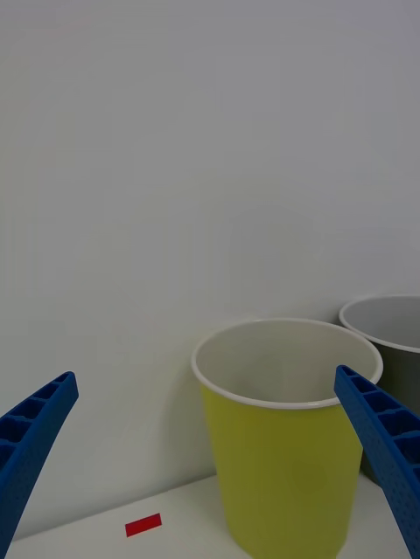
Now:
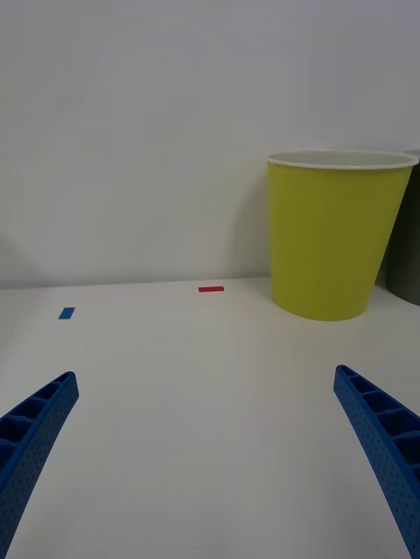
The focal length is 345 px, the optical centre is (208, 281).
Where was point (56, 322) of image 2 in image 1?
out of view
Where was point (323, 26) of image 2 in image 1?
[235, 198]
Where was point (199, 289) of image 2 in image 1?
[127, 528]
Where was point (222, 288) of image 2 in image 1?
[159, 519]
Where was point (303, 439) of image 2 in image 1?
out of view
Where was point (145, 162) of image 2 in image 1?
[28, 375]
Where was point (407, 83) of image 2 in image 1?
[331, 243]
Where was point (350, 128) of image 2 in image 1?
[282, 294]
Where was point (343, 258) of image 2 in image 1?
[319, 499]
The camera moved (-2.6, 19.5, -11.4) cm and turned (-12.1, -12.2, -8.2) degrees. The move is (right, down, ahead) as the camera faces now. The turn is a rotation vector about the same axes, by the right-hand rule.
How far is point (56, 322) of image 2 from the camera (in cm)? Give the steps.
Same point in image 1: out of view, so can't triangulate
Depth by eye ≈ 54.4 cm
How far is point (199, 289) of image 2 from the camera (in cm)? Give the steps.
Same point in image 1: (127, 528)
Lens distortion: small
Corrected for the turn = (127, 528) rotated by (12.1, 12.2, 8.2) degrees = (182, 419)
Parallax in y = 419 − 289 = 130 px
Pixels from centre = 419 − 281 = 138 px
Depth = (focal length × move down − pixels from centre × move ahead) / parallax = (345 × 19.5 − 138 × (-11.4)) / 130 = (6727.5 − (-1573.2)) / 130 = 8300.7 / 130 = 63.9 cm
